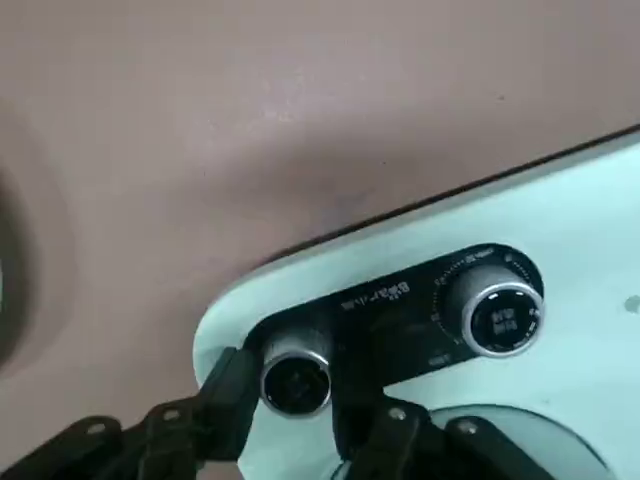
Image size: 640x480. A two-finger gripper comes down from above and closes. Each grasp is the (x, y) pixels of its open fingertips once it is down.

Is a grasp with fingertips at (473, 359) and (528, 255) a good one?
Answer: Yes

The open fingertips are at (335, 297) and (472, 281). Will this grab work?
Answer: No

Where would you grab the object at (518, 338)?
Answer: [[431, 350], [537, 257]]

